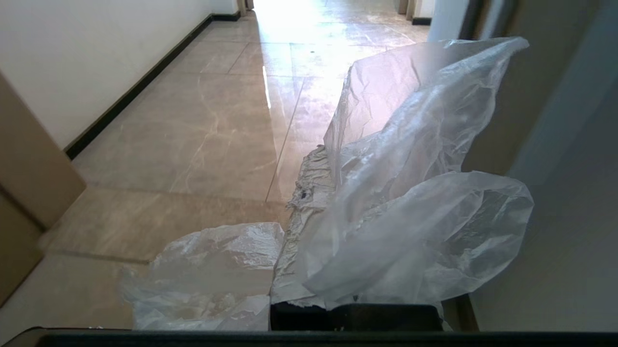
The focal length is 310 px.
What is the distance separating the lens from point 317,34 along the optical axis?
1.955 m

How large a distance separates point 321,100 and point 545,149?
1.052 m

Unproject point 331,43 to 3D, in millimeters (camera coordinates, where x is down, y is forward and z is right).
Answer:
(-780, 1848, 136)

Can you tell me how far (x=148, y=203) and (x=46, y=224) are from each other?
26.8cm

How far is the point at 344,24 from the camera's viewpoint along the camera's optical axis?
2070mm

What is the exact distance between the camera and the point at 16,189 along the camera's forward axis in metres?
0.792

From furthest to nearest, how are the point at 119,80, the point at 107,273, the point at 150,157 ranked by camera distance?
1. the point at 119,80
2. the point at 150,157
3. the point at 107,273

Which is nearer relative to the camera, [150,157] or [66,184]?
[66,184]

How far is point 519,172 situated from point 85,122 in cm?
140.6

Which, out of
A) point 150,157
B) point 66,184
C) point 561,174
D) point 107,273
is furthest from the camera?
point 150,157

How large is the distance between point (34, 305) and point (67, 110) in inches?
27.23

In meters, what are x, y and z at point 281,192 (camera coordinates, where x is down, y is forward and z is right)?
(0.054, 1.005, -0.087)

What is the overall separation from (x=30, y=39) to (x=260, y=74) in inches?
34.57

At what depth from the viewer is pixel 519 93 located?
0.372 metres

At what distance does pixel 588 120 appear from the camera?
37.5 cm

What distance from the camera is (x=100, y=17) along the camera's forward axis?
123.4 cm

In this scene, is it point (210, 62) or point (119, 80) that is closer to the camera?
point (119, 80)

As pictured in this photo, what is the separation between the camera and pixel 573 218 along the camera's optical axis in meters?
0.389

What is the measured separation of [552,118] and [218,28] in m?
2.124

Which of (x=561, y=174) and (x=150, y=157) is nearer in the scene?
(x=561, y=174)

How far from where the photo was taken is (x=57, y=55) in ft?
3.511

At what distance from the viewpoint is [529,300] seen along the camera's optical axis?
0.467 meters

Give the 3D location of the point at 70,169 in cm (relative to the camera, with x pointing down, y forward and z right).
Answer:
(-1.7, 96.8, -74.1)
